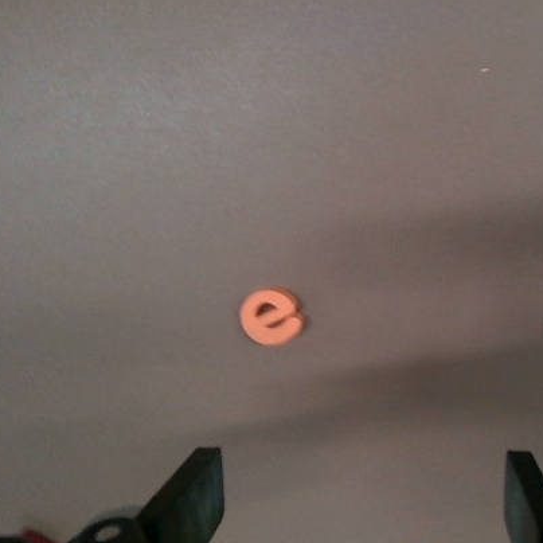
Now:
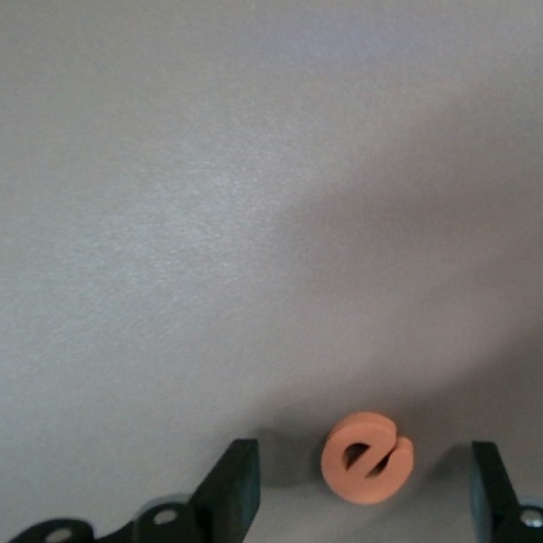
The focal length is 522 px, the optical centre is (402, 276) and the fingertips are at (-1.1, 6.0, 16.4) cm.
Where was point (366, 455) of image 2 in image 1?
[272, 312]
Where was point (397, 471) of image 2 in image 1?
[288, 329]
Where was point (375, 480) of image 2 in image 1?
[273, 330]
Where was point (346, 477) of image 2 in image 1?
[254, 322]
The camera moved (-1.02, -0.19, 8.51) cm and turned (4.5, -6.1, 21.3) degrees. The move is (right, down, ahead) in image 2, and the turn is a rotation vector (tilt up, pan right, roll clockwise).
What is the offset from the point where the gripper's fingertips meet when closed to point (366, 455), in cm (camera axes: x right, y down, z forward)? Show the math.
In image 1: (272, 312)
Lens distortion: small
Corrected for the turn = (272, 312) rotated by (-4.5, 6.1, -21.3) degrees = (356, 386)
Parallax in y = 386 - 455 = -69 px
Pixels from centre = 386 - 276 = 110 px
Depth = (focal length · move down - pixels from centre · move ahead) / parallax = (522 · (-0.19) - 110 · 8.51) / (-69) = (-99.18 - 936.1) / (-69) = -1035.28 / (-69) = 15.0 cm
Right of the camera = (x - centre x) · depth / focal length = (366 - 402) · 15.0 / 522 = -1.0 cm
Down from the camera = (y - centre y) · depth / focal length = (455 - 276) · 15.0 / 522 = 5.1 cm
Offset = (right, down, depth) - fingertips = (-1.0, 5.1, 15.0) - (-1.1, 6.0, 16.4) = (0.1, -0.9, -1.4) cm
Between the fingers? yes
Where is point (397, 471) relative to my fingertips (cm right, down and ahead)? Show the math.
In image 1: (288, 329)
Lens distortion: small
Corrected for the turn = (288, 329) rotated by (-4.5, 6.1, -21.3) degrees = (377, 397)
Parallax in y = 397 - 471 = -74 px
Pixels from centre = 397 - 276 = 121 px
Depth = (focal length · move down - pixels from centre · move ahead) / parallax = (522 · (-0.19) - 121 · 8.51) / (-74) = (-99.18 - 1029.71) / (-74) = -1128.89 / (-74) = 15.3 cm
Right of the camera = (x - centre x) · depth / focal length = (397 - 402) · 15.3 / 522 = -0.1 cm
Down from the camera = (y - centre y) · depth / focal length = (471 - 276) · 15.3 / 522 = 5.7 cm
Offset = (right, down, depth) - fingertips = (-0.1, 5.7, 15.3) - (-1.1, 6.0, 16.4) = (1.0, -0.3, -1.1) cm
Between the fingers? yes
